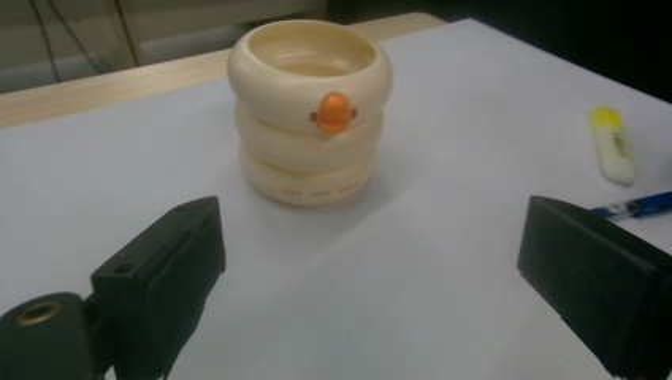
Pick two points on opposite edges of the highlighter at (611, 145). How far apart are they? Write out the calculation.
Physical size ≈ 2.9 cm
Edges: (596, 149), (627, 142)
Apparent size = √((627 − 596)² + (149 − 142)²) = 32 px
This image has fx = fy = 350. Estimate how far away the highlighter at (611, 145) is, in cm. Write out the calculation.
Distance from the camera = focal length × physical size ÷ apparent size = 350 × 2.9 ÷ 32 = 31.7 cm
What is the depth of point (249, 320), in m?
0.189
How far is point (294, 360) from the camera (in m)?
0.178
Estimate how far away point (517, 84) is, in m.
0.420
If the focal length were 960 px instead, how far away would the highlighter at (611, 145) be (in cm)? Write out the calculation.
Distance from the camera = focal length × physical size ÷ apparent size = 960 × 2.9 ÷ 32 = 87.0 cm
